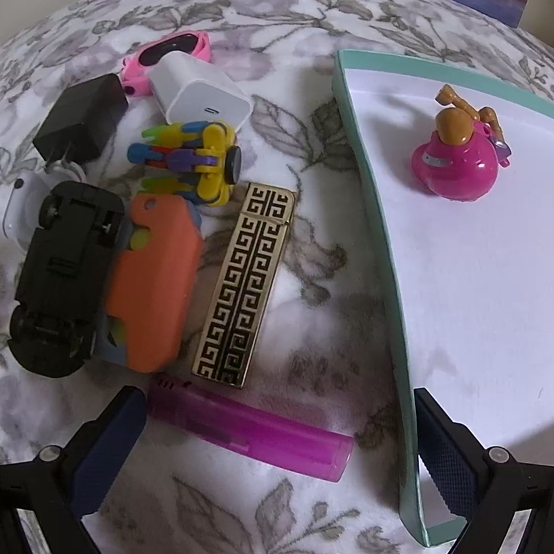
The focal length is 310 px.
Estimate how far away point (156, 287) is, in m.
0.10
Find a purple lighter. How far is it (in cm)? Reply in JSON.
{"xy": [251, 434], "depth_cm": 10.1}
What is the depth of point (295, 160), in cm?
13.7
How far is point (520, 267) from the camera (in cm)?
12.3
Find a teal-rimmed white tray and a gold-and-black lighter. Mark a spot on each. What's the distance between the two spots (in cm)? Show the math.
Teal-rimmed white tray: pixel (371, 207), depth ≈ 11.4 cm
Gold-and-black lighter: pixel (246, 281), depth ≈ 11.1 cm
Difference in the image plane ≈ 5.7 cm
Depth difference = 11.4 − 11.1 = 0.3 cm
Total distance = √(difference in the image plane² + depth difference²) = √(5.7² + 0.3²) = 5.7 cm
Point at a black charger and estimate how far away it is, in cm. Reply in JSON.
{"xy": [82, 119], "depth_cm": 11.0}
